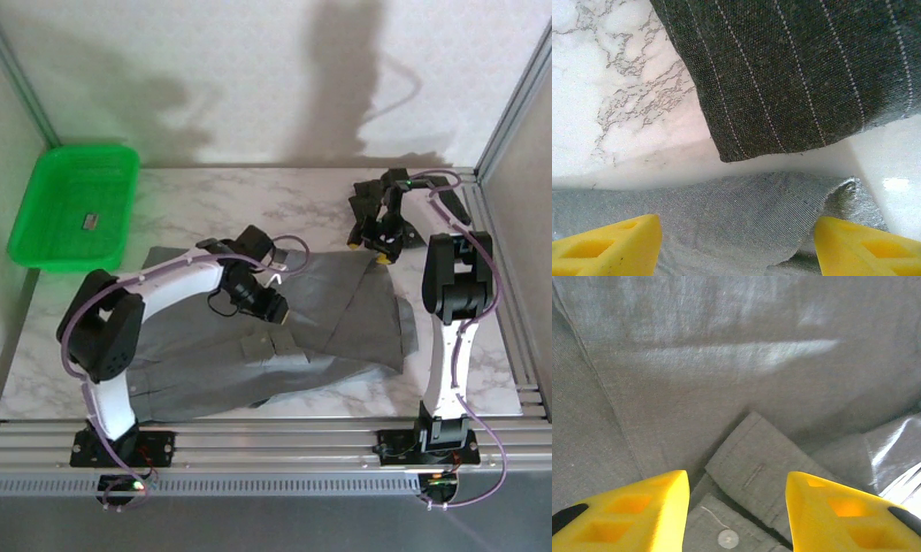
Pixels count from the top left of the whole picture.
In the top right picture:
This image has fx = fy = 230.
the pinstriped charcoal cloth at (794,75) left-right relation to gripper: right
